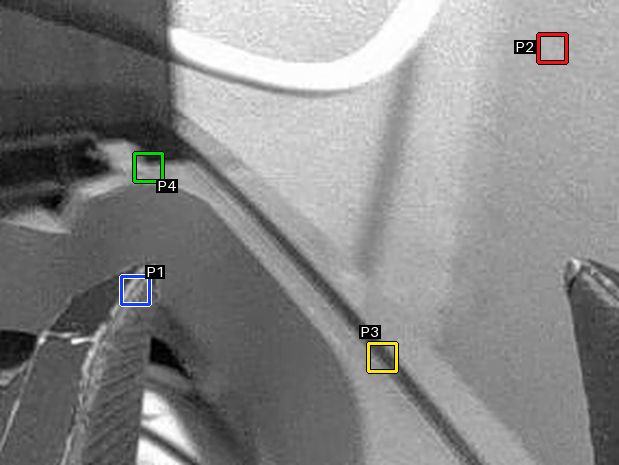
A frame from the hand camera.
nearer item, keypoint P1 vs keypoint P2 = keypoint P1
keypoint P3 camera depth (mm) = 299
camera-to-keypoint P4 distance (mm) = 422
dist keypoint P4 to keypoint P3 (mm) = 176
